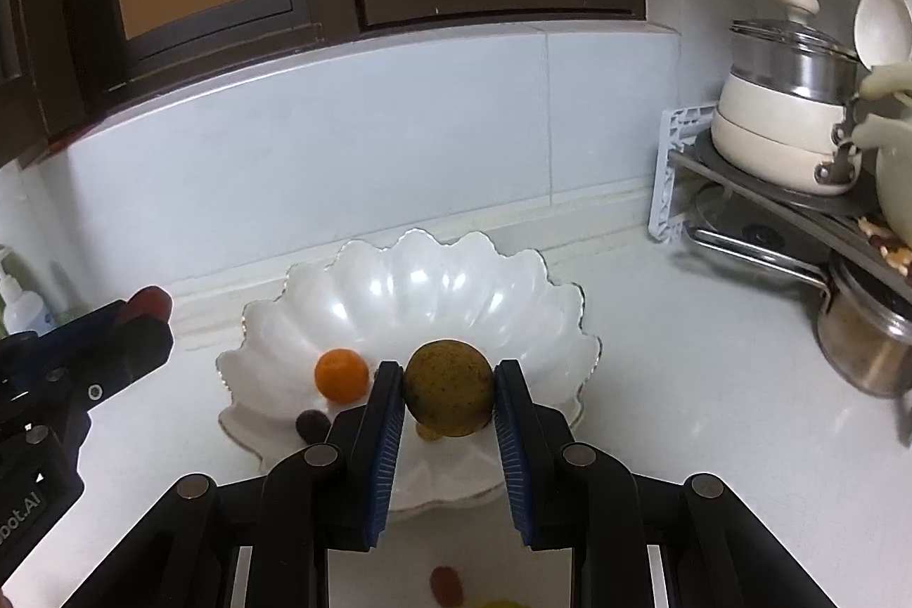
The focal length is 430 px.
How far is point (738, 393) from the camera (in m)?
0.29
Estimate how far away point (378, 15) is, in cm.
39.5
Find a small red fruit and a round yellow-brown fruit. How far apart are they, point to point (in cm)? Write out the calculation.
Small red fruit: at (445, 586), depth ≈ 20.1 cm
Round yellow-brown fruit: at (451, 386), depth ≈ 11.0 cm
Offset in the image plane ≈ 16.1 cm
Depth offset = 20.1 - 11.0 = 9.1 cm
Total distance = sqrt(offset in the image plane^2 + depth offset^2) = sqrt(16.1^2 + 9.1^2) = 18.5 cm
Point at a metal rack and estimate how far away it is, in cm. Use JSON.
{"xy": [793, 209], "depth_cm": 28.4}
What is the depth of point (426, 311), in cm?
40.9
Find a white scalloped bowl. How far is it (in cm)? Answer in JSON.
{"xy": [413, 285], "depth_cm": 41.6}
